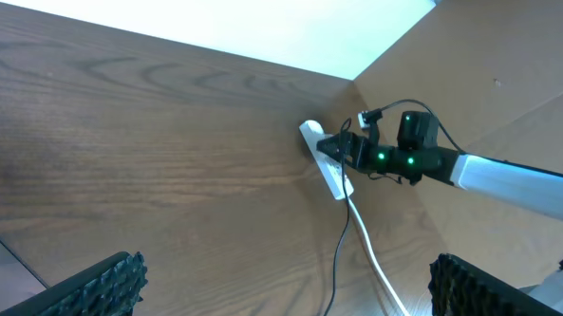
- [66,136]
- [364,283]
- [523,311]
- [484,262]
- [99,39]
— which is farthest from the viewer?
[484,262]

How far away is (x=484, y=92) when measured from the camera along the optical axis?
844mm

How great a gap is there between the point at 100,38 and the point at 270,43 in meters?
0.386

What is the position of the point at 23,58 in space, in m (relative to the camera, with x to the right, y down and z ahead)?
(-0.355, -0.137, 0.430)

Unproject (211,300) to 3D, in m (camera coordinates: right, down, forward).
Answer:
(-0.096, 0.196, 0.422)

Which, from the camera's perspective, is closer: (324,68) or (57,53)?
(57,53)

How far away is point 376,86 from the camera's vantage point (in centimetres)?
108.2

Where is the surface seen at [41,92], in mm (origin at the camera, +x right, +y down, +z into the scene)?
(-324, -88, 421)

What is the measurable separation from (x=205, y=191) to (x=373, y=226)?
44.8cm

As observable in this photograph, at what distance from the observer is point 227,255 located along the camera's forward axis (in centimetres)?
47.1

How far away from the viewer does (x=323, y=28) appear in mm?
815

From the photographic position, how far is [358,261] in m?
0.654

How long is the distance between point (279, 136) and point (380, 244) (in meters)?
0.355

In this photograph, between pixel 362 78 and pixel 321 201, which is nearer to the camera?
pixel 321 201

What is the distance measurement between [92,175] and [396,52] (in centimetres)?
95.7

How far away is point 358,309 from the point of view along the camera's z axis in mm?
582

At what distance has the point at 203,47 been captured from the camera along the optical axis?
690 mm

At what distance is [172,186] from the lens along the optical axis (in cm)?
47.3

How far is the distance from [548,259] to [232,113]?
2.880ft

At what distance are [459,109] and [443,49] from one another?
18.8 centimetres

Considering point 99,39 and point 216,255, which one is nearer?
point 216,255

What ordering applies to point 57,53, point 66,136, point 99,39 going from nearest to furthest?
point 66,136 → point 57,53 → point 99,39

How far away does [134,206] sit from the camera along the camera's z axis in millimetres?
423
